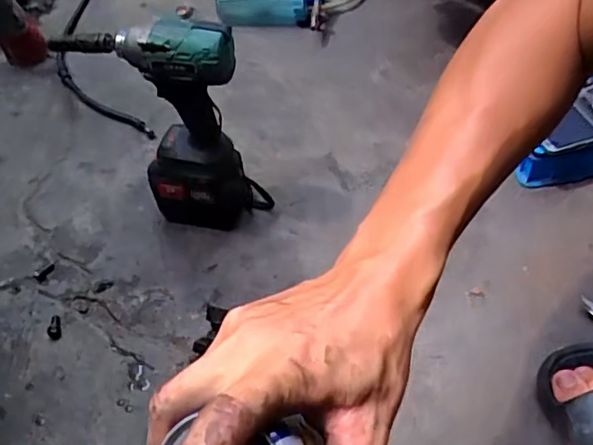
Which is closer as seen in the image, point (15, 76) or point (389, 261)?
point (389, 261)

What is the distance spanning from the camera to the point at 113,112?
952 millimetres

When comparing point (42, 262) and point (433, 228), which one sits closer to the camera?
point (433, 228)

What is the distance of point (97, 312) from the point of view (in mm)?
729

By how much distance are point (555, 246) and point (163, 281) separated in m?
0.487

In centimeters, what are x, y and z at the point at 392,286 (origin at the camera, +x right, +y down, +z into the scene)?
(4.9, 3.3, 30.7)

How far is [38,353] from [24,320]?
2.14 inches

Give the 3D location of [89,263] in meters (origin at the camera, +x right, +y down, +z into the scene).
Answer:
(-0.275, 0.055, 0.773)

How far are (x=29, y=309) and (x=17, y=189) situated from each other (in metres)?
0.217

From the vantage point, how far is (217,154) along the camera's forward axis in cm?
72.1

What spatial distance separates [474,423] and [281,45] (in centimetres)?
67.6

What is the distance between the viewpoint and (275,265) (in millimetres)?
731

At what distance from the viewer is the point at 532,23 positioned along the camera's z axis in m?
0.349

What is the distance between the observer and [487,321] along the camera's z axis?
677 millimetres

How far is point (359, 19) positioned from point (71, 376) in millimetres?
750

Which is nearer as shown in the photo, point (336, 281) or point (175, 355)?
point (336, 281)

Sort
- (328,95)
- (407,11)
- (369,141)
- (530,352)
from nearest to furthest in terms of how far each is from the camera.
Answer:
1. (530,352)
2. (369,141)
3. (328,95)
4. (407,11)

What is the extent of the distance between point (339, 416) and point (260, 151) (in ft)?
2.108

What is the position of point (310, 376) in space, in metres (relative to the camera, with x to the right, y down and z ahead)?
(0.006, 0.067, 0.258)

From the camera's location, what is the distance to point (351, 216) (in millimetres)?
764

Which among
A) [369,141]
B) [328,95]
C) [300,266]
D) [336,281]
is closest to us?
[336,281]

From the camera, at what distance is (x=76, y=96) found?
0.977 metres

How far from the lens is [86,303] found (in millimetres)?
739
